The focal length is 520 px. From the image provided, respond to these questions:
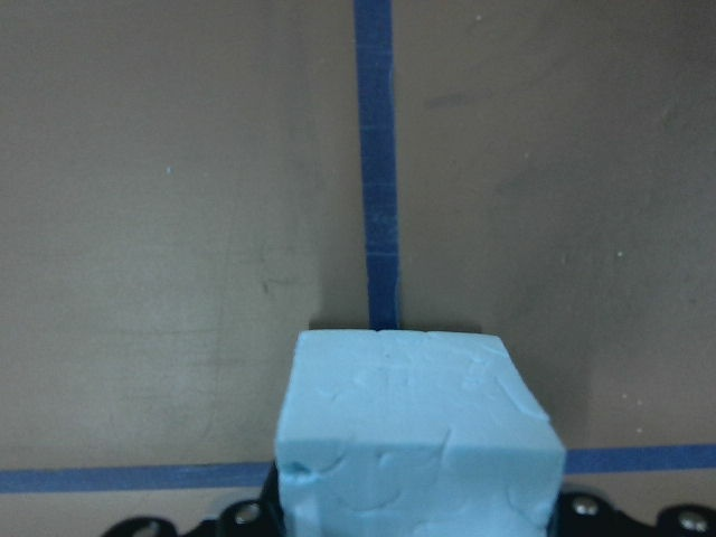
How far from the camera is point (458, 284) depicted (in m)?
0.159

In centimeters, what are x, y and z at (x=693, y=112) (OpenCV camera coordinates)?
(9.3, -4.4, 14.3)

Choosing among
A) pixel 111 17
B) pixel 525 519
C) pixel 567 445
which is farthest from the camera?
pixel 567 445

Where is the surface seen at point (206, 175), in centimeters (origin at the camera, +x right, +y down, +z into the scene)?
(-4.4, -2.8, 15.0)

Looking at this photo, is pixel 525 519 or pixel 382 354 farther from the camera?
pixel 382 354

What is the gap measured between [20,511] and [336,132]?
0.578ft

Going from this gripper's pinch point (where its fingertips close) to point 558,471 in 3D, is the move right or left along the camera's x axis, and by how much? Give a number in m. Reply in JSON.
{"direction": "right", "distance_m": 0.029}

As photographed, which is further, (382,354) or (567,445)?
(567,445)

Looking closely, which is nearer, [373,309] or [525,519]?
[525,519]

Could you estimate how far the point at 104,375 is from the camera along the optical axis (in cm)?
17.0

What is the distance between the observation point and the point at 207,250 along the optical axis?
0.157 metres

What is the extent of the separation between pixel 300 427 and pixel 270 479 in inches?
0.82

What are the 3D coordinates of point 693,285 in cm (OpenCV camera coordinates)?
(10.2, 0.5, 15.8)

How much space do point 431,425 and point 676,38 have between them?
0.121 metres

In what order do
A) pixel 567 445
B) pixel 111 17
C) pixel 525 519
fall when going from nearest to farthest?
pixel 525 519, pixel 111 17, pixel 567 445

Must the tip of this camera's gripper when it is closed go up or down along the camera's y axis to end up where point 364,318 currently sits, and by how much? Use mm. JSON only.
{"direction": "up", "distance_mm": 43}

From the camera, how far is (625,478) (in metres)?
0.179

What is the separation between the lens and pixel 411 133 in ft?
0.480

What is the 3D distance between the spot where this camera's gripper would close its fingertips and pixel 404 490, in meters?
0.054

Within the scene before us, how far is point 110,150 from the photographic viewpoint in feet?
0.488

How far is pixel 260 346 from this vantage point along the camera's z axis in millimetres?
166

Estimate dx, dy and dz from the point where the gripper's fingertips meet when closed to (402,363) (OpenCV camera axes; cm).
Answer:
(-0.1, -3.3, -2.2)

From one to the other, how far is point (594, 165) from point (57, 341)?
0.174 metres

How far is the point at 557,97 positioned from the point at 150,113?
4.46 inches

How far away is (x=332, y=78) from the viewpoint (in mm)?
142

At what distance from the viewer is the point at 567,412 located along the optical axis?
0.172 m

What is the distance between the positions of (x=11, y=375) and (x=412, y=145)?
149mm
